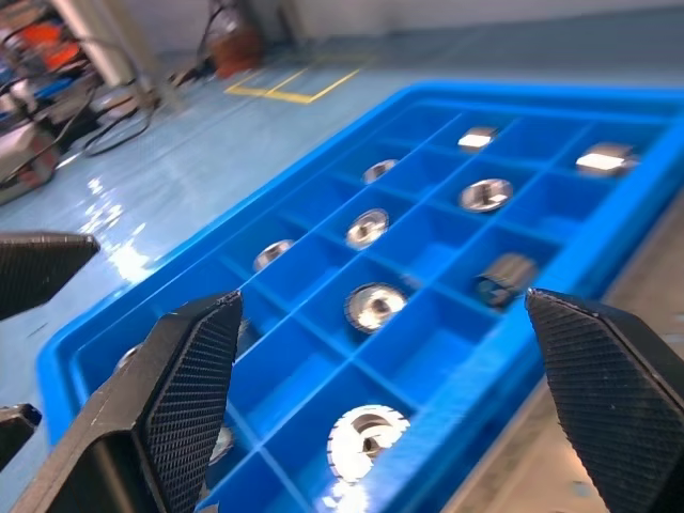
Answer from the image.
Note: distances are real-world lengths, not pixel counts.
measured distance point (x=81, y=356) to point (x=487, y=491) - 235 mm.
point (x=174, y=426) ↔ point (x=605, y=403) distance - 73 mm.
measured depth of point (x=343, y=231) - 297 mm.
